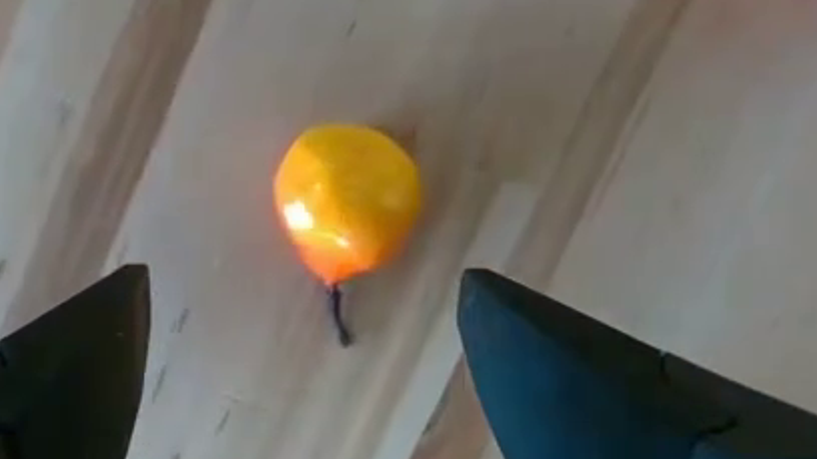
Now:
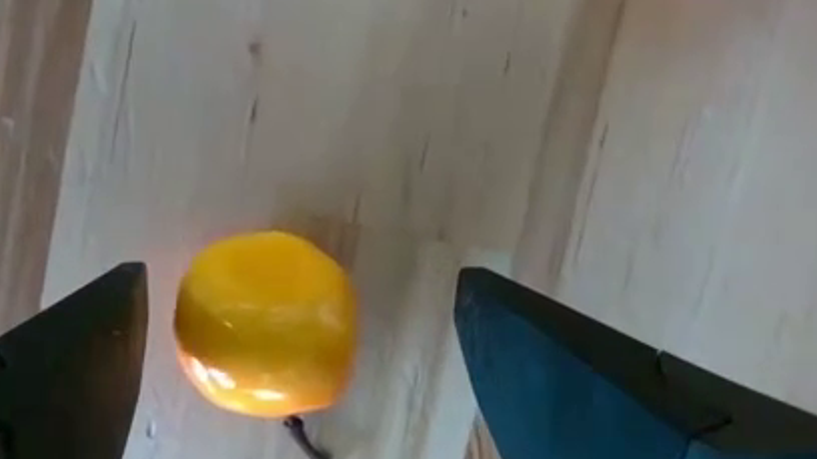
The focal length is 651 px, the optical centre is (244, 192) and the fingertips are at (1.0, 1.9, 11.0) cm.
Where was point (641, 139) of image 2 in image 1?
[677, 119]
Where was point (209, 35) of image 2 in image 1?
out of view
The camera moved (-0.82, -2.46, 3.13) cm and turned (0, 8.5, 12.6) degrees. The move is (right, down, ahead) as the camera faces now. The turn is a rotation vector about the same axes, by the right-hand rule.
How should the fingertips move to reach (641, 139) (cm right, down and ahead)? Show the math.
Match in image 1: (677, 119)
Lens distortion: small
With the camera's turn undone = (677, 119) rotated by (0, -8.5, -12.6) degrees = (527, 49)
Shift in x = 527 - 641 = -114 px
Pixels from centre = 527 - 244 = 283 px
Depth = (focal length * move right - pixels from centre * move ahead) / shift = (651 * (-0.82) - 283 * 3.13) / (-114) = (-533.82 - 885.79) / (-114) = -1419.61 / (-114) = 12.5 cm
Right of the camera = (x - centre x) * depth / focal length = (641 - 244) * 12.5 / 651 = 7.6 cm
Down from the camera = (y - centre y) * depth / focal length = (139 - 192) * 12.5 / 651 = -1.0 cm
Offset = (right, down, depth) - fingertips = (7.6, -1.0, 12.5) - (1.0, 1.9, 11.0) = (6.6, -2.9, 1.5) cm
Would closing now pinch that exact spot? no
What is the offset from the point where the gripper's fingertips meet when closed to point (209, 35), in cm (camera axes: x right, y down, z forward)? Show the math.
Match in image 1: out of view, so can't triangulate
Depth ≈ 11.9 cm
Right of the camera = (x - centre x) * depth / focal length = (209 - 244) * 11.9 / 651 = -0.6 cm
Down from the camera = (y - centre y) * depth / focal length = (35 - 192) * 11.9 / 651 = -2.9 cm
Offset = (right, down, depth) - fingertips = (-0.6, -2.9, 11.9) - (1.0, 1.9, 11.0) = (-1.6, -4.8, 0.9) cm
Would closing now pinch that exact spot? no
